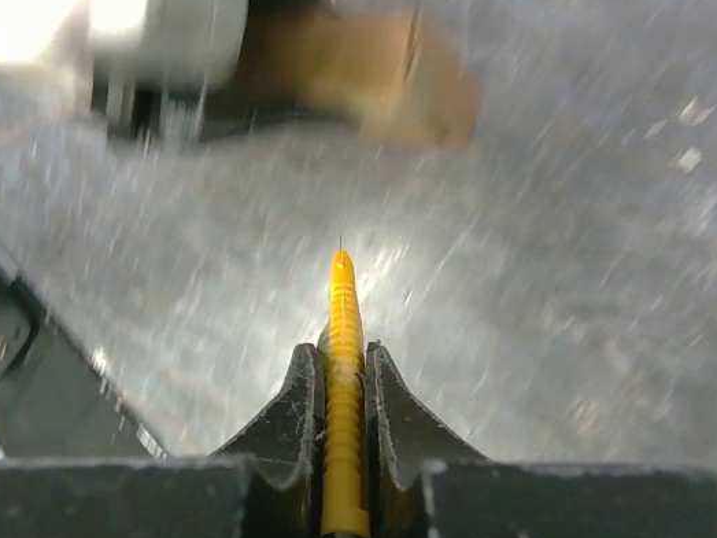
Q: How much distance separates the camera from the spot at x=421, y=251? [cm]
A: Roughly 31.9 cm from the viewpoint.
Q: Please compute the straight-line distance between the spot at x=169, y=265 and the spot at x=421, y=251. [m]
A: ~0.182 m
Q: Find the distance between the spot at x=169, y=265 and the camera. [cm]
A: Around 37.9 cm.
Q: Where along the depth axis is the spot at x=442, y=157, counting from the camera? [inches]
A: I'd say 12.5 in.
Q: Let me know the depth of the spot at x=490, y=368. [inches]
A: Roughly 11.9 in from the viewpoint.
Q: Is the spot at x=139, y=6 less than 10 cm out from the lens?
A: Yes.
